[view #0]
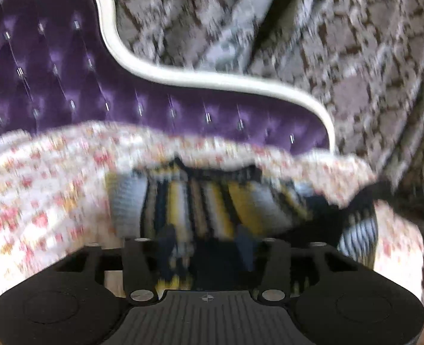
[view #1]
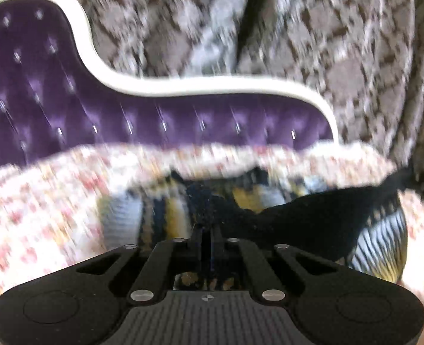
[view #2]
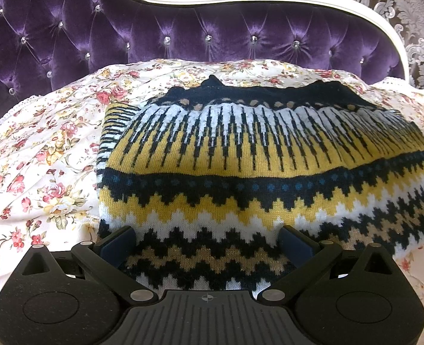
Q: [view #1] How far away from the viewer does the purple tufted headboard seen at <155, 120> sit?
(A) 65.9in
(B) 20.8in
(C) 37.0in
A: (B)
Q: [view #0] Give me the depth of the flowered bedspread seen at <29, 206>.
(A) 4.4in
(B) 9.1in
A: (B)
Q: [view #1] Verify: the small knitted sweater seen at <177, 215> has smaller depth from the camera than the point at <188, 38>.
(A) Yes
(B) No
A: (A)
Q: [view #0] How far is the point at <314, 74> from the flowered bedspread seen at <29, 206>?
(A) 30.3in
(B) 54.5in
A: (A)
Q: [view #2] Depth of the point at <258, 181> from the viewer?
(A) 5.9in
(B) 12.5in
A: (A)
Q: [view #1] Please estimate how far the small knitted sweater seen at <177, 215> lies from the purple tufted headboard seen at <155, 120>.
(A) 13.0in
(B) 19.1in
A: (A)
